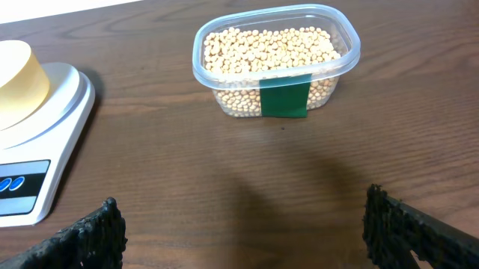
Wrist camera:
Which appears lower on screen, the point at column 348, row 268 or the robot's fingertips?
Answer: In the image, the point at column 348, row 268 appears lower than the robot's fingertips.
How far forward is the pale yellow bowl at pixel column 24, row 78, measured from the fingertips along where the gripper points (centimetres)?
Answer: It's 17.6 centimetres.
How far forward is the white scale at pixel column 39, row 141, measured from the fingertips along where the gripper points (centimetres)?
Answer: It's 16.3 centimetres.
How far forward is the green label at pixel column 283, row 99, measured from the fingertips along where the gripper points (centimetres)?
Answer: It's 15.9 centimetres.
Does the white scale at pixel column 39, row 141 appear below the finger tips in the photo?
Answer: No.
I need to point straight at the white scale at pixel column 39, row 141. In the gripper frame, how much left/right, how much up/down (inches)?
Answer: You'd move 8.6 inches to the left and 1.8 inches down.
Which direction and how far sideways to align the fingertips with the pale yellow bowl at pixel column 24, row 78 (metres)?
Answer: Close to 0.221 metres to the left.
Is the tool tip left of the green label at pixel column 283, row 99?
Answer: yes
